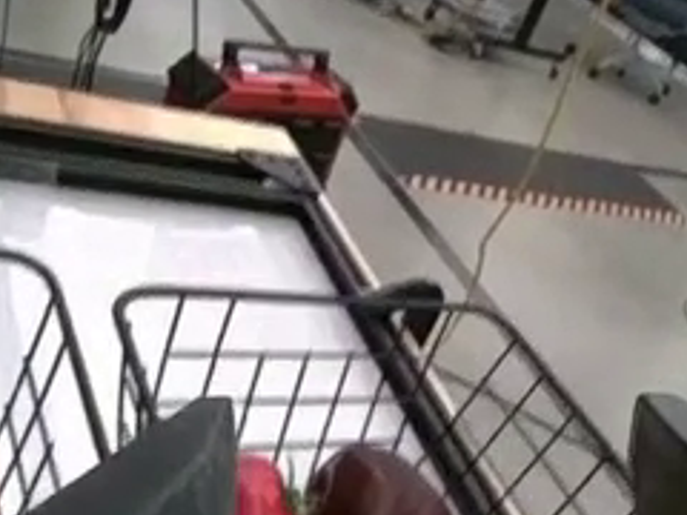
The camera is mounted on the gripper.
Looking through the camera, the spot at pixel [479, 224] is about 337.4 cm away.
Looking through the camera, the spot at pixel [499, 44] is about 556.7 cm away.
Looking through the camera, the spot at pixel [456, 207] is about 343.2 cm away.
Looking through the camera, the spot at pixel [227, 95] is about 243.6 cm away.
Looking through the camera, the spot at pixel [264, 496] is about 42.8 cm away.
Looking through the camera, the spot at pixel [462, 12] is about 550.3 cm away.
